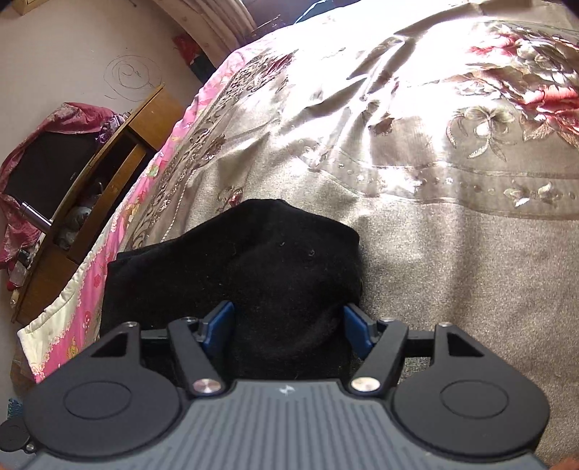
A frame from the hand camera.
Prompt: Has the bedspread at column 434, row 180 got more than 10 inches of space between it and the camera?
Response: no

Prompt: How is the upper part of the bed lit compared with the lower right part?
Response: Brighter, with shiny highlights

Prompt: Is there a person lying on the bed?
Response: No, nobody is lying on the bed.

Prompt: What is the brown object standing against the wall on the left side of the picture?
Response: A wooden piece of furniture with shelves

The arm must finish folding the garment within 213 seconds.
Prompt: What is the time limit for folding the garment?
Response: The time limit for folding the garment is 213 seconds.

